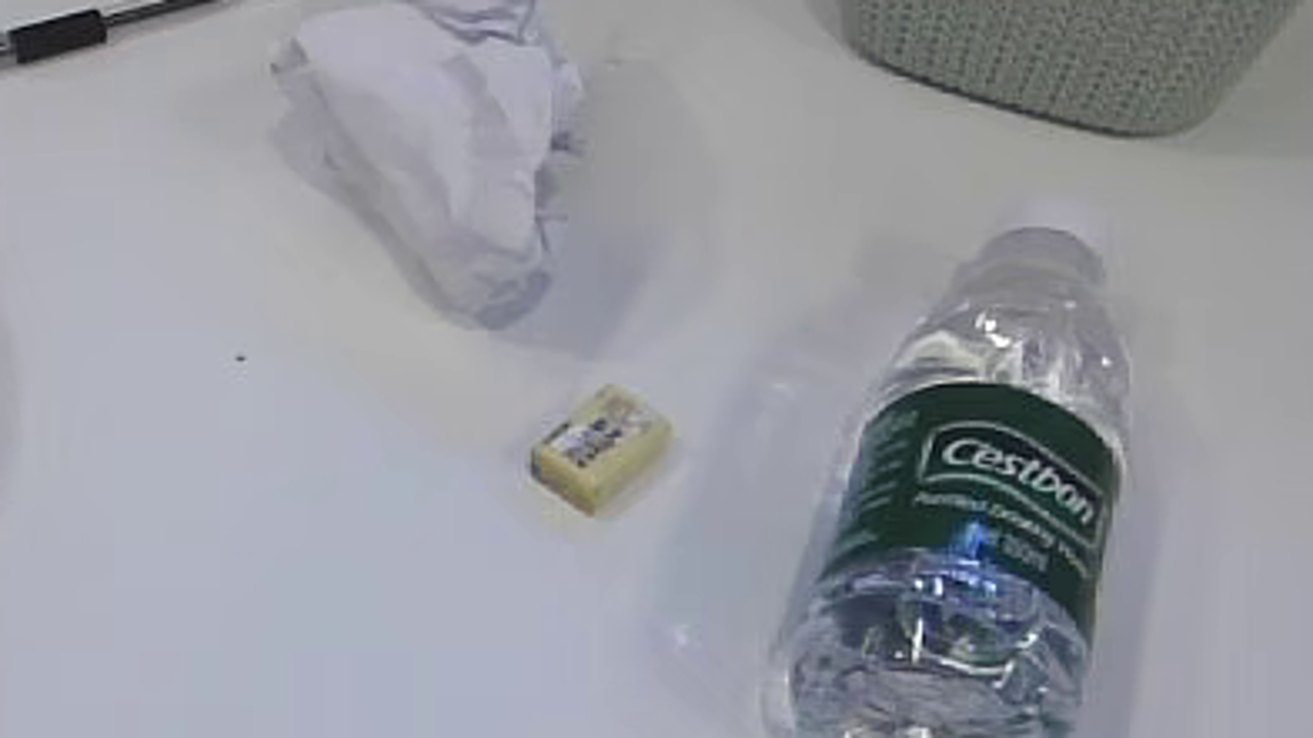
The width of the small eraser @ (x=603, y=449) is 2.4 cm.
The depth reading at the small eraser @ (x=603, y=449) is 41.9 cm.
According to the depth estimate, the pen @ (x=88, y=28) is 53.1 cm from the camera.
